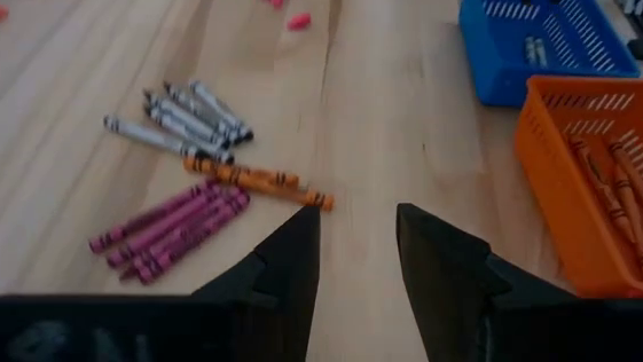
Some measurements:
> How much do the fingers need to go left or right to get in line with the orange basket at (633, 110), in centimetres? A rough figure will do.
23 cm to the right
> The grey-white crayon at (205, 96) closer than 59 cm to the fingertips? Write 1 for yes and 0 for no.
1
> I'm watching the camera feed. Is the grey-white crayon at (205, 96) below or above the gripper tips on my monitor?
above
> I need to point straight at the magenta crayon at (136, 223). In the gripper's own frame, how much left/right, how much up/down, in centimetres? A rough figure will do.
14 cm to the left; 7 cm down
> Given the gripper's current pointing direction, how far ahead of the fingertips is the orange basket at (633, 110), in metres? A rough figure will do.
0.19 m
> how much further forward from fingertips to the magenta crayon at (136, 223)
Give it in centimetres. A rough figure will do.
11 cm
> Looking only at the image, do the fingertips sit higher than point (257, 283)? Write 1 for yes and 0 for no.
1
